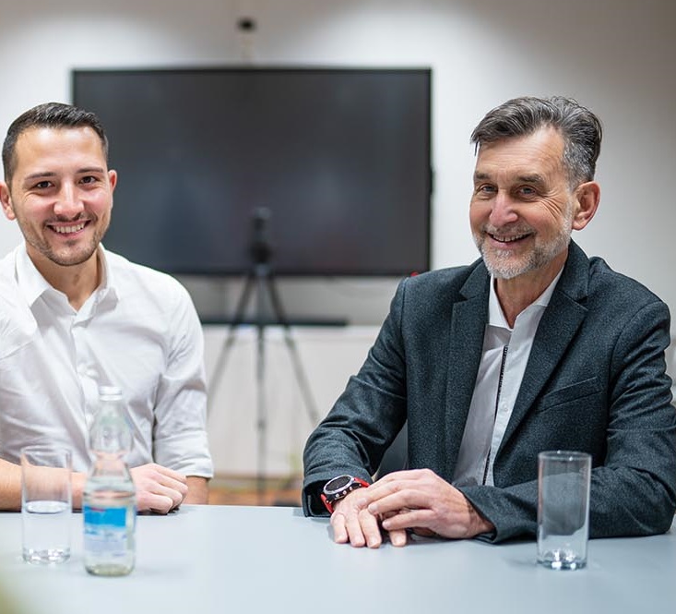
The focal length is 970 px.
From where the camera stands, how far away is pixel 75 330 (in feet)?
6.72

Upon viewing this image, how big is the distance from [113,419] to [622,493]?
81cm

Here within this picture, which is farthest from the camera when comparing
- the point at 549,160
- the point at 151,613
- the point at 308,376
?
the point at 308,376

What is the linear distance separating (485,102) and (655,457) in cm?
415

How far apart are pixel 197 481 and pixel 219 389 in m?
3.12

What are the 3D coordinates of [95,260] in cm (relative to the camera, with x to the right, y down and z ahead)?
(-54, -10, 214)

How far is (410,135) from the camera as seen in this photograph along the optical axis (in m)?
5.32

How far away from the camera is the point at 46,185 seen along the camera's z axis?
207 cm

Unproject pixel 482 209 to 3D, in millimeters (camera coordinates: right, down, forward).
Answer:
(287, -194, 1944)

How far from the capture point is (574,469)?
4.62ft

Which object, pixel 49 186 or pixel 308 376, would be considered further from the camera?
pixel 308 376

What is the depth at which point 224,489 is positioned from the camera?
205 inches

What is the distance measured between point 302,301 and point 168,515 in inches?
158

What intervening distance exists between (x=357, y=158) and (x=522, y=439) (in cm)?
369

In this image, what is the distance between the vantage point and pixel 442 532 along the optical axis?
152cm

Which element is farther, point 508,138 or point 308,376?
point 308,376

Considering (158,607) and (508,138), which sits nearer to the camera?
(158,607)

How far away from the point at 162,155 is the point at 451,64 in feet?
5.60

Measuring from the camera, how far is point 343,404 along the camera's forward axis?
196 centimetres

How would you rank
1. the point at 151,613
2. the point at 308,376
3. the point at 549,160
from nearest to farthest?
the point at 151,613 < the point at 549,160 < the point at 308,376

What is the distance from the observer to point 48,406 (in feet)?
6.56

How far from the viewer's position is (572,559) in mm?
1401

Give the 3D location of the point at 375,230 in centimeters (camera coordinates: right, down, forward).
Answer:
(21, -42, 537)
